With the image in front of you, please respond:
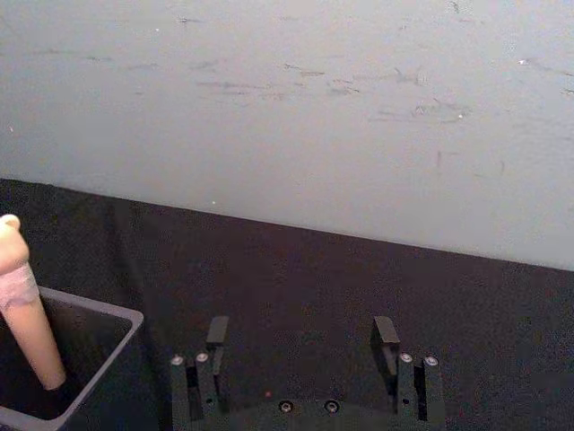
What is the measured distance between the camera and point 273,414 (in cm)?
9.7

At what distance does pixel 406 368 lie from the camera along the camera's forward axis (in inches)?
5.25

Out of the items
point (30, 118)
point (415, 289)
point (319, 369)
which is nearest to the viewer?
point (319, 369)

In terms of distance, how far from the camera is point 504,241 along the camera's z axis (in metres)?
0.396

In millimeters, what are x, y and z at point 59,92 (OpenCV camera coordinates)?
(-273, -150, 424)

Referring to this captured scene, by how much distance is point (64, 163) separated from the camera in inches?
18.87

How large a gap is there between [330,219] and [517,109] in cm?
21.8

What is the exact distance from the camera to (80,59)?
1.303 feet

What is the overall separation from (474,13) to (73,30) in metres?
0.403

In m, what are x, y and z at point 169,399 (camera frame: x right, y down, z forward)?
(-0.081, 0.129, 0.248)

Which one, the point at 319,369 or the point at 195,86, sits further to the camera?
the point at 195,86

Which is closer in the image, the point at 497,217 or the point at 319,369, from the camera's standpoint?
the point at 319,369

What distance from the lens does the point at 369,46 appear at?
1.071 ft

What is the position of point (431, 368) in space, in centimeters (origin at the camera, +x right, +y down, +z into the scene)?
(5.5, 5.7, 13.0)

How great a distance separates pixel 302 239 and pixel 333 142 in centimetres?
11.4

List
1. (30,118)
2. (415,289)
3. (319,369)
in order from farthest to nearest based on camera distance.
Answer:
(30,118) → (415,289) → (319,369)

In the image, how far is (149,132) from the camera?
425mm

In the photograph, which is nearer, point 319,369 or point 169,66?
point 319,369

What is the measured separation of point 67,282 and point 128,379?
9.37 inches

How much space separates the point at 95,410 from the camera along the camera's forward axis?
124mm

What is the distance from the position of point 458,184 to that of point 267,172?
8.29 inches

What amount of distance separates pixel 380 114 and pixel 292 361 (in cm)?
24.8

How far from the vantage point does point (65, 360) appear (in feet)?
0.563
